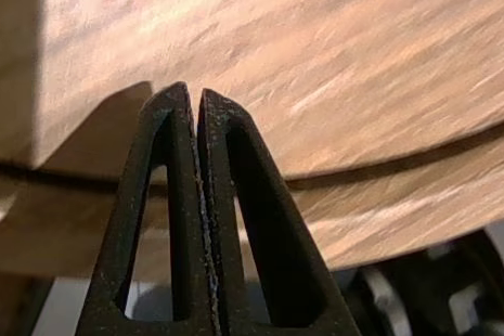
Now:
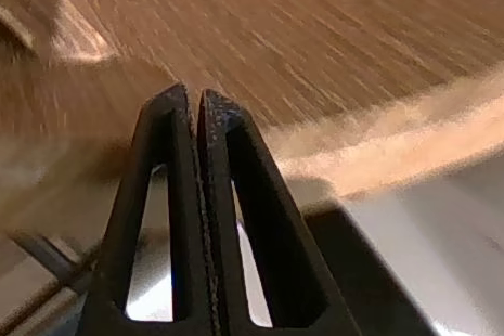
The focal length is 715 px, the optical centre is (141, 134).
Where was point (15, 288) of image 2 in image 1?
out of view
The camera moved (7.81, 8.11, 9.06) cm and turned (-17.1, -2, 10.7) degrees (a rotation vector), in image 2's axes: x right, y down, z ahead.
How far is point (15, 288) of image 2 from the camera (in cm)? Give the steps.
In image 1: out of view, so can't triangulate
Estimated depth: about 97.2 cm
